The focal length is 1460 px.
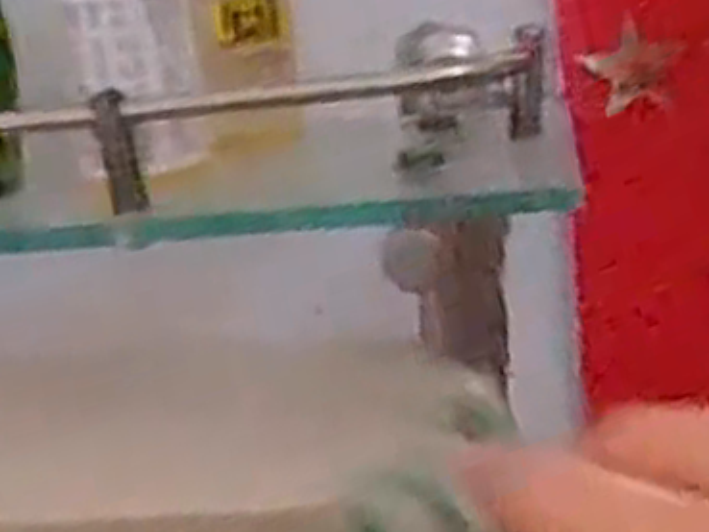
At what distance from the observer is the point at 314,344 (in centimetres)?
45.7

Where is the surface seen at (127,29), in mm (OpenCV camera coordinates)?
(-53, -56, 343)

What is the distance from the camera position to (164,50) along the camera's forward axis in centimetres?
34.9

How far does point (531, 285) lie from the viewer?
1.481 ft

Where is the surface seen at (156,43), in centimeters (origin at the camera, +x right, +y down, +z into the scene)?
(-4.7, -5.3, 34.7)

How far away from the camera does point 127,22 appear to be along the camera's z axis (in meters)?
0.343

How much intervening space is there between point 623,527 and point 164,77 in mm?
168

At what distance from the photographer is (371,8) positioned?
0.550m

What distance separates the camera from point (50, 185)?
0.380 metres

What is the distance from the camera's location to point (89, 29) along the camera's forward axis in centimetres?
34.3

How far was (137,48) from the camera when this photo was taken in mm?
344

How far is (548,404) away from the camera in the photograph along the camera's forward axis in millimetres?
453

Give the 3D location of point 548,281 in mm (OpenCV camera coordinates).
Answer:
(60, 5, 449)
